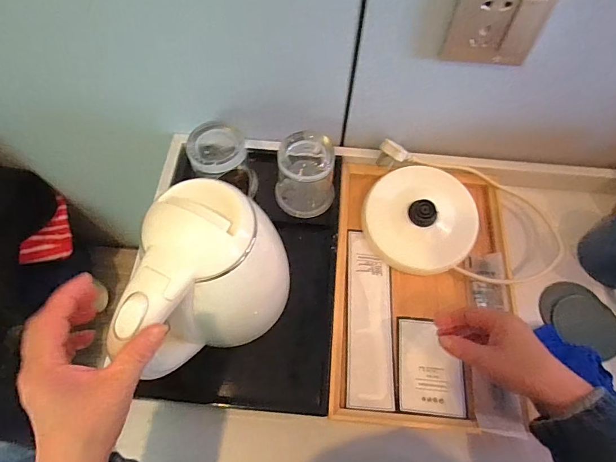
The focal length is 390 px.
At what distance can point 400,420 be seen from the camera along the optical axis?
16.51 inches

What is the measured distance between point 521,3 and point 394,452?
1.586ft

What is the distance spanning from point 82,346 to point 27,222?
17.80 inches

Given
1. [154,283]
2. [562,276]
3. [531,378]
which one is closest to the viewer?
[154,283]

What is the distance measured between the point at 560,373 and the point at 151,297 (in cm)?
34.8

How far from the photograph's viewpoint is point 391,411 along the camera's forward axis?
1.407ft

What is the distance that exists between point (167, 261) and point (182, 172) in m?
0.26

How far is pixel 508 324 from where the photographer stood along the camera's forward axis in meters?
0.38

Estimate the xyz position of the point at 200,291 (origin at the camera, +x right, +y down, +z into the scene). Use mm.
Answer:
(-95, 53, 346)

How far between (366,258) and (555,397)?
25.0cm

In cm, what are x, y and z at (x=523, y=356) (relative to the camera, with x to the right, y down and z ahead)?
(19.3, 11.2, 35.0)

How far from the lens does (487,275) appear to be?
495mm

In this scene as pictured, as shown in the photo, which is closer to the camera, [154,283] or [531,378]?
[154,283]

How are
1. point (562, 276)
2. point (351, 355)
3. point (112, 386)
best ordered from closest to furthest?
point (112, 386) < point (351, 355) < point (562, 276)

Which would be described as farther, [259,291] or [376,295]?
[376,295]

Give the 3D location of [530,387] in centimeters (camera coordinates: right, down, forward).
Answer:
(18.9, 13.3, 33.2)

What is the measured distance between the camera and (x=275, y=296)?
446 millimetres

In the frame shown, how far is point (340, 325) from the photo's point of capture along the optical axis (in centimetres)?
46.4

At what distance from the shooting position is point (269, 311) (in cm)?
44.3

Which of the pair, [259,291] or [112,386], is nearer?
[112,386]

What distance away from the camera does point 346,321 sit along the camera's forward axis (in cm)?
47.2

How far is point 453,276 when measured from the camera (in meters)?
0.51

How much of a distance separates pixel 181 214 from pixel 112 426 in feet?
0.51
